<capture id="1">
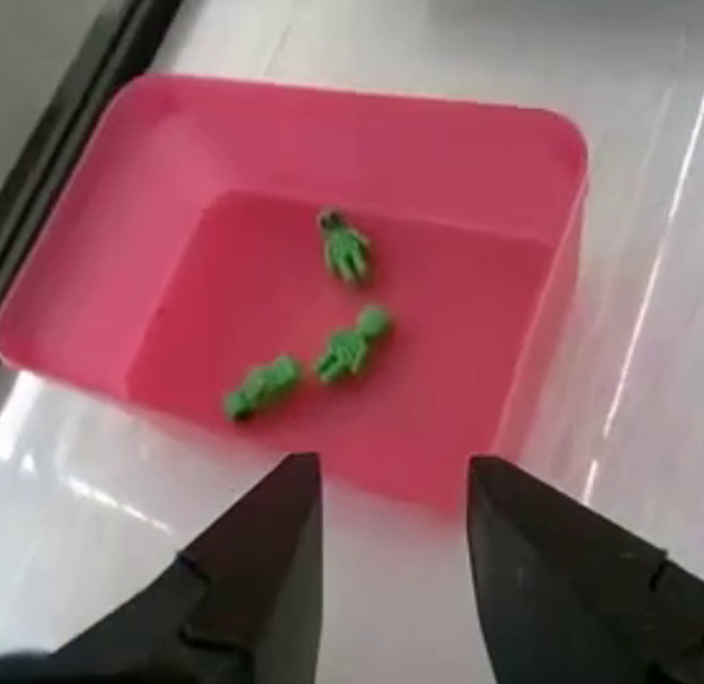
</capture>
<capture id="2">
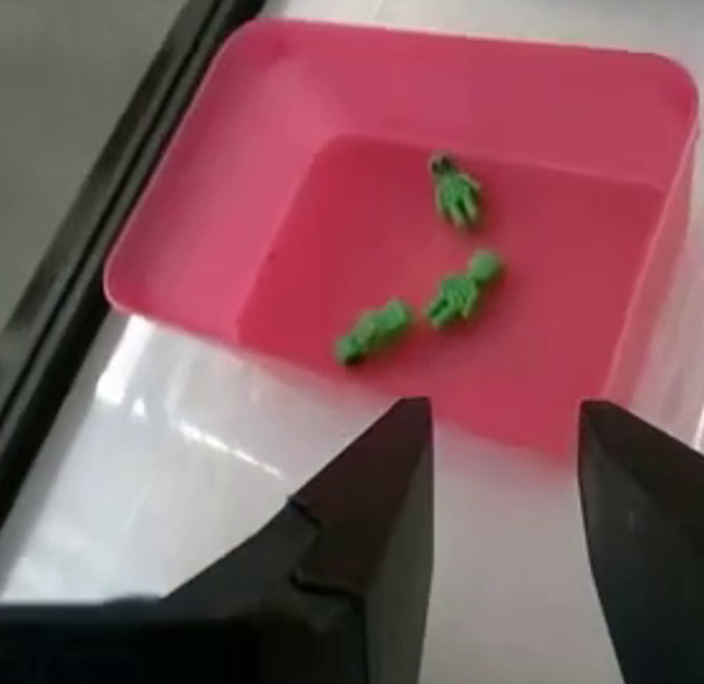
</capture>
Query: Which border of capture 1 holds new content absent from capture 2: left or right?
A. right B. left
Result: A
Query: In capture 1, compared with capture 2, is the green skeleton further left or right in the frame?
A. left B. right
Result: A
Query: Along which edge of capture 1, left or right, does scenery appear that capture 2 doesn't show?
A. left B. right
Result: B
